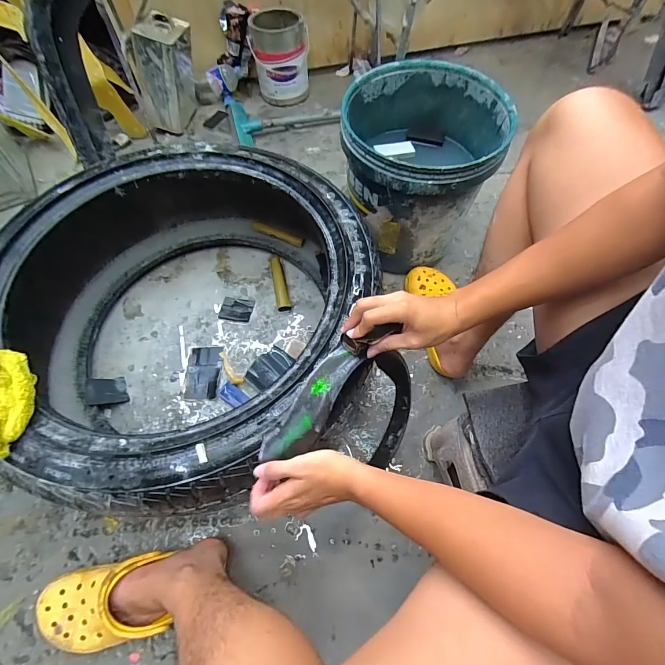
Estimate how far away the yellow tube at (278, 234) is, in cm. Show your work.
Edge pixels: (252, 224), (303, 244)
Physical span ≈ 13.6 cm
Span in the image = √((303 − 252)² + (244 − 224)²) = 55 px
Focal length ≈ 350 px
Distance from the camera = focal length × physical span ÷ span in the image = 350 × 13.6 ÷ 55 = 86.5 cm
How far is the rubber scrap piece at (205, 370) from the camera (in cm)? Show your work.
Edge pixels: (205, 346), (200, 400)
Physical span ≈ 11.5 cm
Span in the image = √((205 − 200)² + (400 − 346)²) = 54 px
Distance from the camera = focal length × physical span ÷ span in the image = 350 × 11.5 ÷ 54 = 74.5 cm
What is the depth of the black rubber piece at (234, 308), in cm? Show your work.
Edge pixels: (220, 307), (252, 311)
Physical span ≈ 7.5 cm
Span in the image = √((252 − 220)² + (311 − 307)²) = 32 px
Distance from the camera = focal length × physical span ÷ span in the image = 350 × 7.5 ÷ 32 = 82.0 cm
